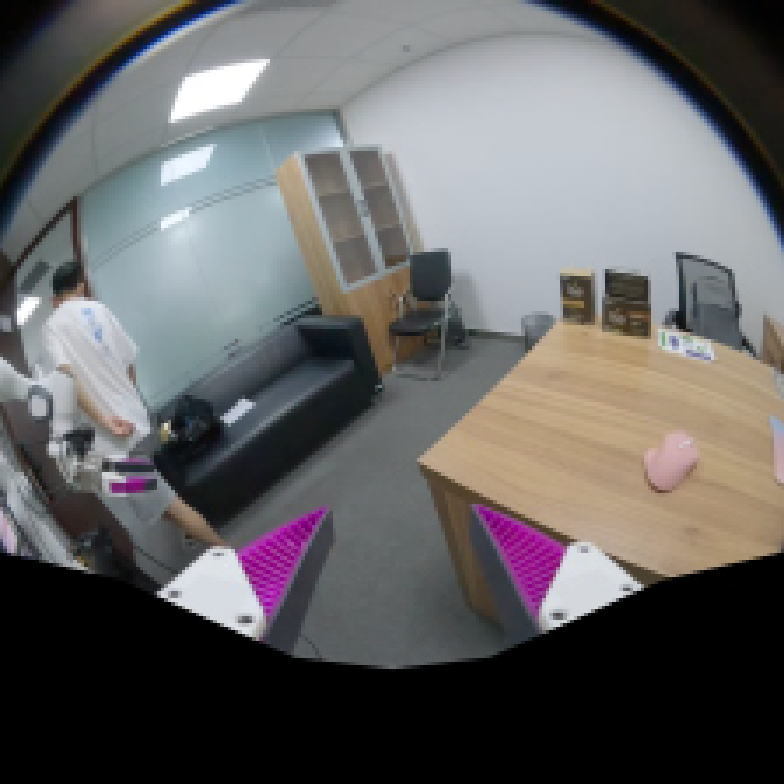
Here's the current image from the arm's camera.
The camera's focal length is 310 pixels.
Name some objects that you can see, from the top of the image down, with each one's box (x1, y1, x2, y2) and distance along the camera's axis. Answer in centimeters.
1. wooden cabinet: [276, 147, 413, 374]; 193.1 cm
2. black office chair: [388, 248, 469, 382]; 250.9 cm
3. dark brown box: [560, 270, 595, 326]; 68.7 cm
4. dark brown box: [606, 270, 651, 301]; 58.4 cm
5. dark brown box: [602, 298, 651, 336]; 61.6 cm
6. gray trash can: [522, 312, 556, 354]; 192.4 cm
7. black leather sofa: [154, 315, 382, 528]; 181.8 cm
8. black bag: [168, 396, 220, 458]; 144.1 cm
9. white paper: [220, 399, 256, 427]; 178.2 cm

